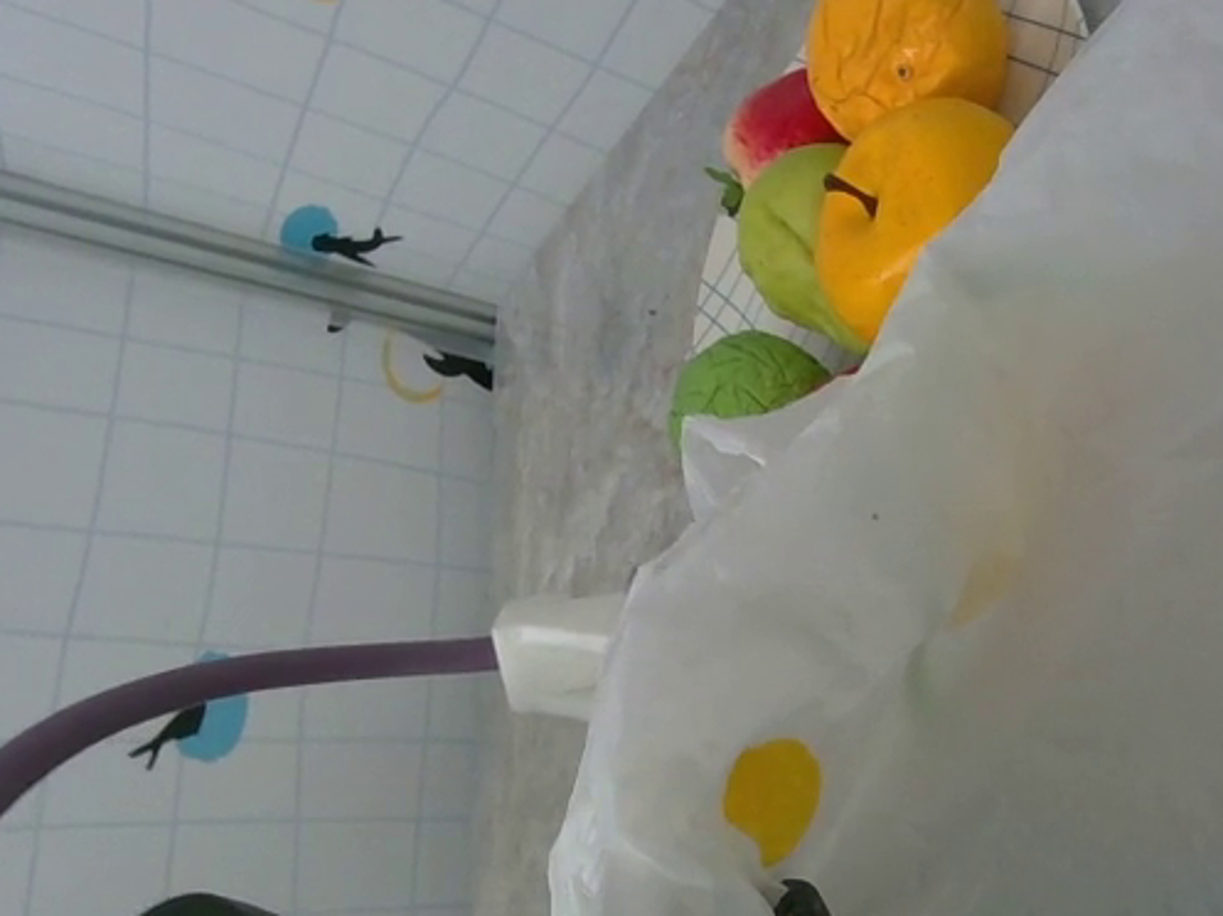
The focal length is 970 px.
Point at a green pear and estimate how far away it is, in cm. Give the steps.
Pixel: (776, 222)
Edge pixels: (786, 152), (804, 326)
Size in pixels = √((804 - 786)² + (326 - 152)²) = 175 px
Actual size ≈ 6.3 cm
Depth = focal length × actual size / size in pixels = 970 × 6.3 / 175 = 34.9 cm
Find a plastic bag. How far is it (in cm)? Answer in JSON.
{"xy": [1125, 592], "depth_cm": 20.3}
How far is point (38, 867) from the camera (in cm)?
65.8
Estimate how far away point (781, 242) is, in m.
0.357
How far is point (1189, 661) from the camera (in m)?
0.202
